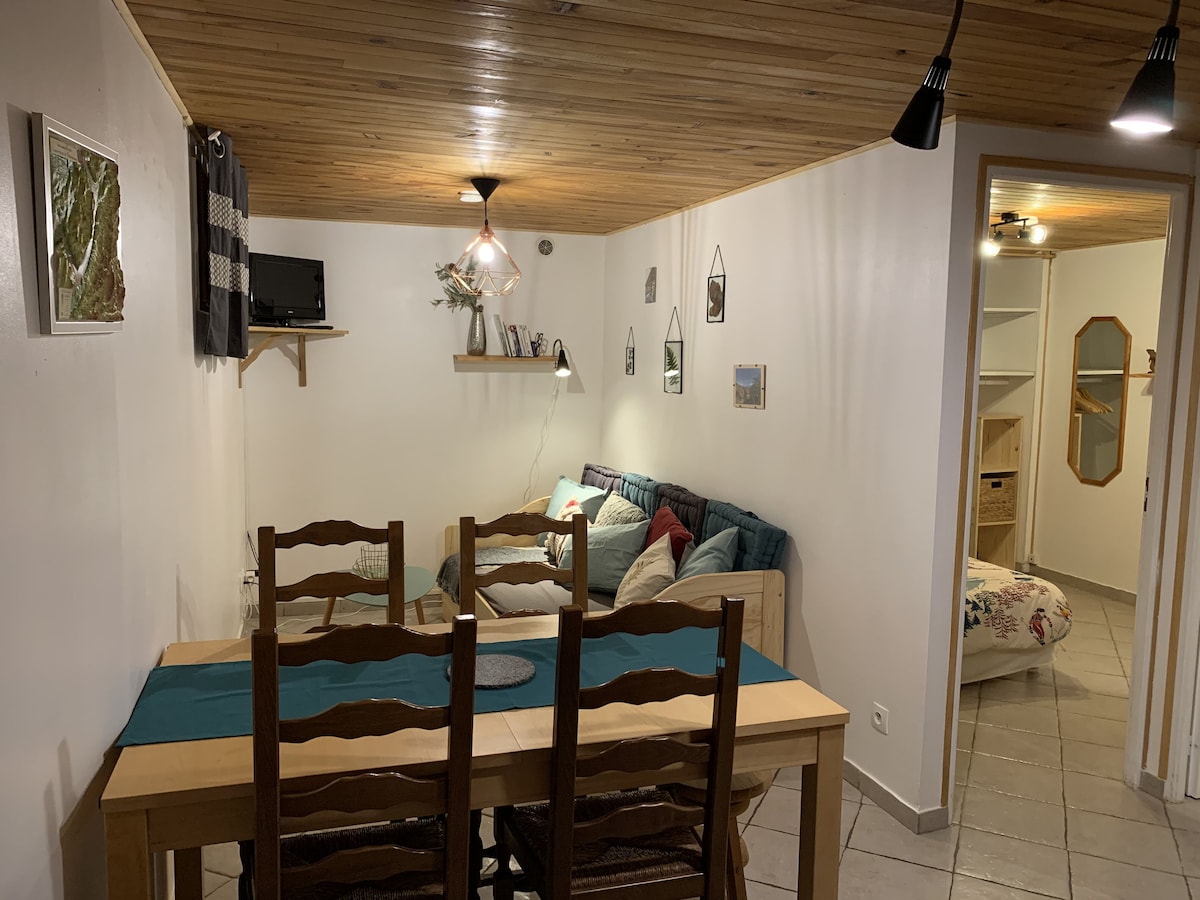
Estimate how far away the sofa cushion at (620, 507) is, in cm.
482.8
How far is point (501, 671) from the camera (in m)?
2.234
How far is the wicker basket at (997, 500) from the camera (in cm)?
630.5
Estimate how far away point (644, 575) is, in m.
3.891
